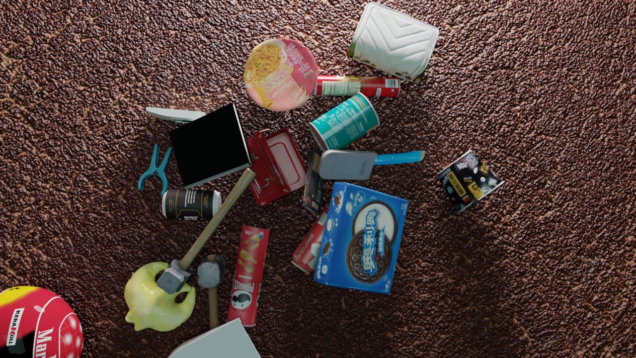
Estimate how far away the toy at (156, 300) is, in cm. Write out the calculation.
Edges: (124, 295), (196, 295)
Actual span: about 16.9 cm
Span in pixels = 196 - 124 = 72 px
Focal length: about 460 px
Depth = focal length * actual span / span in pixels = 460 * 16.9 / 72 = 108.0 cm
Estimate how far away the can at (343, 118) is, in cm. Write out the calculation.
Edges: (316, 141), (373, 106)
Actual span: about 16.5 cm
Span in pixels = sqrt((373 - 316)^2 + (141 - 106)^2) = 67 px
Depth = focal length * actual span / span in pixels = 460 * 16.5 / 67 = 113.3 cm
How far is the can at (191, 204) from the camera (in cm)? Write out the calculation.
Edges: (161, 203), (221, 204)
Actual span: about 14.3 cm
Span in pixels = sqrt((221 - 161)^2 + (204 - 203)^2) = 60 px
Depth = focal length * actual span / span in pixels = 460 * 14.3 / 60 = 109.6 cm
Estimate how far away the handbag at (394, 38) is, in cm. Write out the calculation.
Edges: (356, 28), (430, 58)
Actual span: about 20.0 cm
Span in pixels = sqrt((430 - 356)^2 + (58 - 28)^2) = 80 px
Depth = focal length * actual span / span in pixels = 460 * 20.0 / 80 = 115.0 cm
